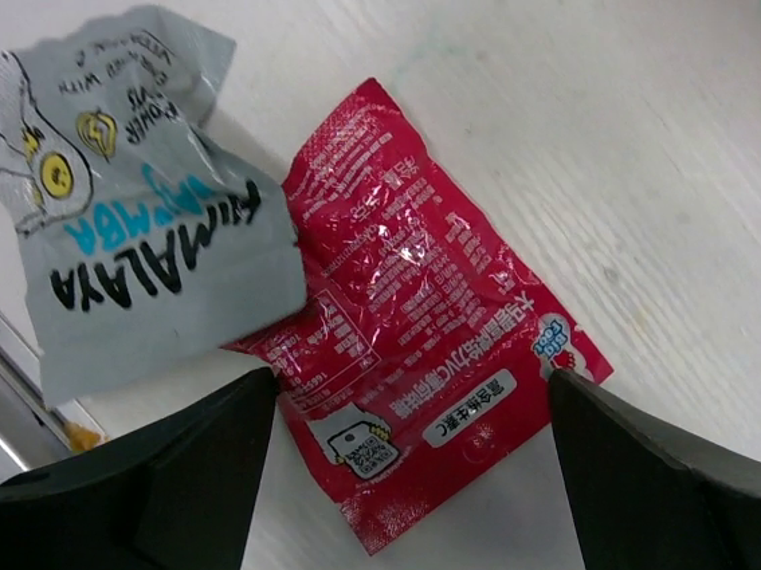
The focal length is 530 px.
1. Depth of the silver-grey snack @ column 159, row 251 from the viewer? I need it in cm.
Close to 14.6 cm.
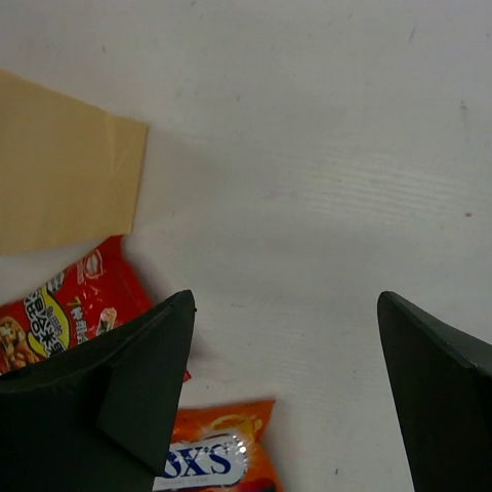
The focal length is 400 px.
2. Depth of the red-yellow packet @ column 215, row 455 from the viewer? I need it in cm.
Close to 26.5 cm.
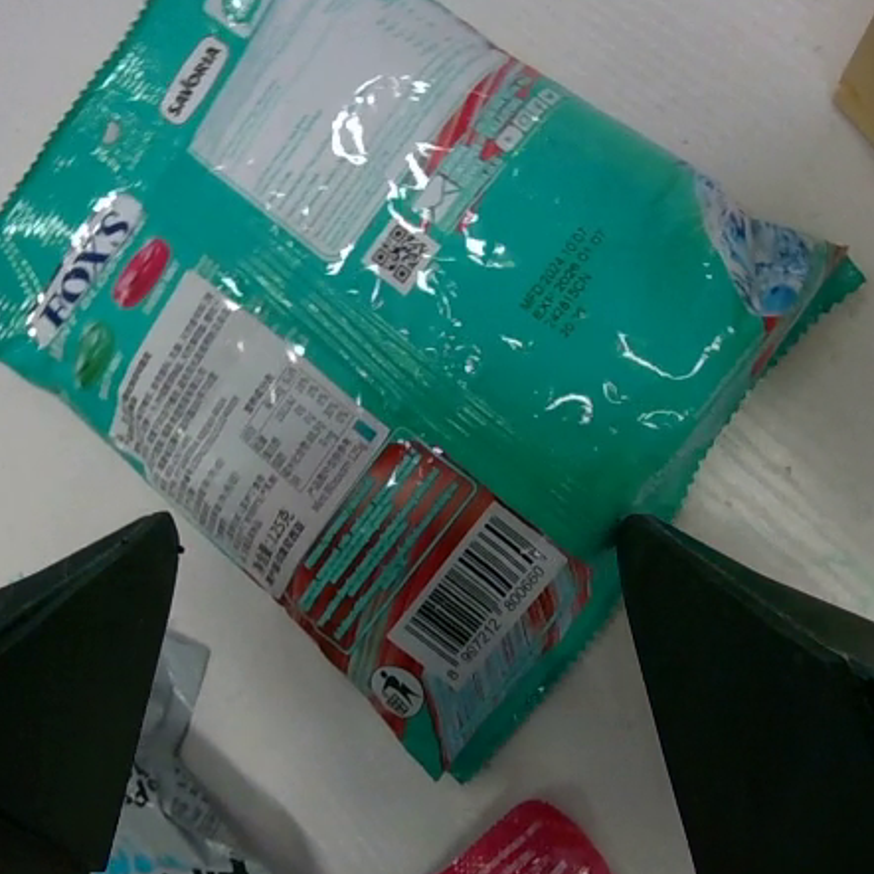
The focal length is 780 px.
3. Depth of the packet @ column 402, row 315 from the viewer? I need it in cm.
Close to 15.5 cm.
